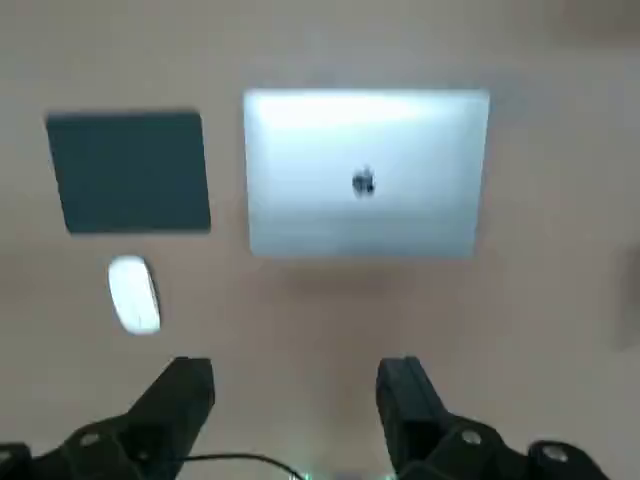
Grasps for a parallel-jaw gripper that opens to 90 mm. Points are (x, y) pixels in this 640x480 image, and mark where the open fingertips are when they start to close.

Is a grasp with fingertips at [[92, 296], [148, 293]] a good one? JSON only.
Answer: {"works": false, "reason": "finger_hits_object"}

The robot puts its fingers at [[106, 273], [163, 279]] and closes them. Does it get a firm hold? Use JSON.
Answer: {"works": true}

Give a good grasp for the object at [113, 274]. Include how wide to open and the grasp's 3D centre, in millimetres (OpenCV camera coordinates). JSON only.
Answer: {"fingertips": [[110, 293], [165, 296]], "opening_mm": 82, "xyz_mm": [-269, 74, 558]}

